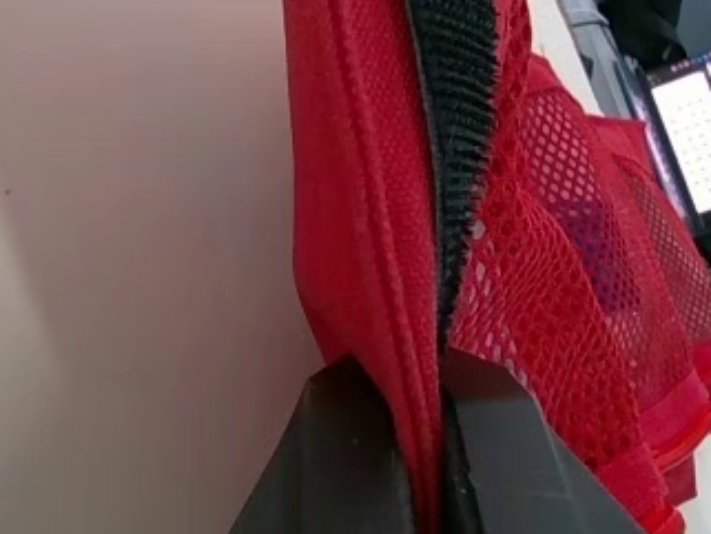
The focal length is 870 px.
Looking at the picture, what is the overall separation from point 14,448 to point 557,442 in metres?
0.05

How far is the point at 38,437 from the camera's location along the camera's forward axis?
0.09 m

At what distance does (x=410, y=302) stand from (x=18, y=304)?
0.05m

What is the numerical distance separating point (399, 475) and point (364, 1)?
0.147 feet

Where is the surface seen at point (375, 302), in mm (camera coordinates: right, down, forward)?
(2, 3, 73)

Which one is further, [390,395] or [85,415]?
[85,415]

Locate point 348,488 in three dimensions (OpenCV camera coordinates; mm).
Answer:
(-1, 16, 64)

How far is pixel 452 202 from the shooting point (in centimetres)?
8.5

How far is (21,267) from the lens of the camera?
0.319 ft

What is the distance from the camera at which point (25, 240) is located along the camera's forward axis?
9.9 cm

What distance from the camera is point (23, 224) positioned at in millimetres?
100

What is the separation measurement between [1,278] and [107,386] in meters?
0.02

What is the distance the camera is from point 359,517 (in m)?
0.06

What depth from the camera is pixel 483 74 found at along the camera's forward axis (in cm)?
9.6

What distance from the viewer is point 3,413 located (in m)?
0.09

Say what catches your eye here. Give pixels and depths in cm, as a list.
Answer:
- black velcro strip (430, 67): 8.8 cm
